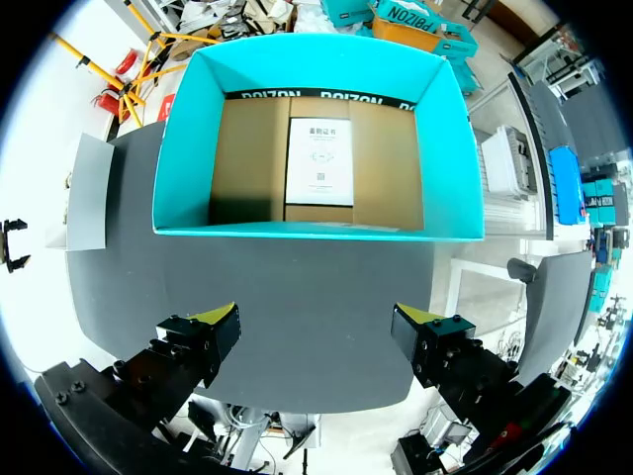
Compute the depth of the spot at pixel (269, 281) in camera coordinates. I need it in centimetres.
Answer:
34.8 centimetres.
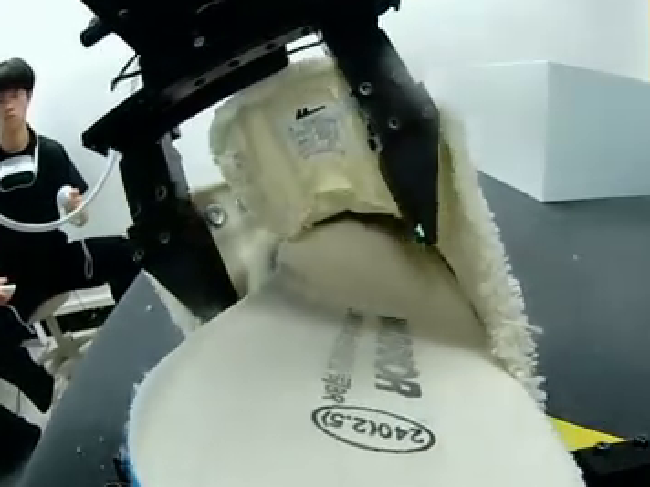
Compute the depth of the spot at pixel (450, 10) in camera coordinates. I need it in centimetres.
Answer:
116.9 centimetres.
